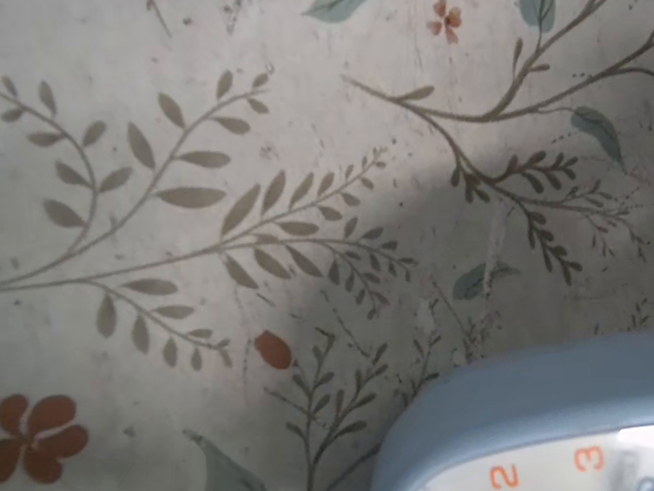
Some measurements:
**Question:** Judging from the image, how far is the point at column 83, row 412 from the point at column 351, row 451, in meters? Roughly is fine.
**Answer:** About 0.06 m, straight-line.

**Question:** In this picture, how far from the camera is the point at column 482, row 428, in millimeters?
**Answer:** The camera is 94 mm from the point at column 482, row 428.

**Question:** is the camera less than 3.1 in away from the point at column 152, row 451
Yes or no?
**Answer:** No

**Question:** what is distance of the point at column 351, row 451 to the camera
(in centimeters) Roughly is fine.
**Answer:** About 13 cm from the camera.

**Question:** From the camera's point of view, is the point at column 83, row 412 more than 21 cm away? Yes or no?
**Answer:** No

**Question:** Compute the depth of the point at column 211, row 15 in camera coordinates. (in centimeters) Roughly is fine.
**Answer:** It's roughly 13 cm from the lens.

